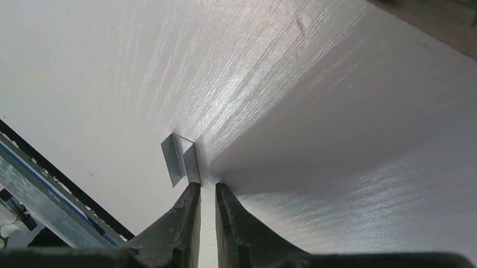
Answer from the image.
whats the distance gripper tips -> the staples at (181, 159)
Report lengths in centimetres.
2.0cm
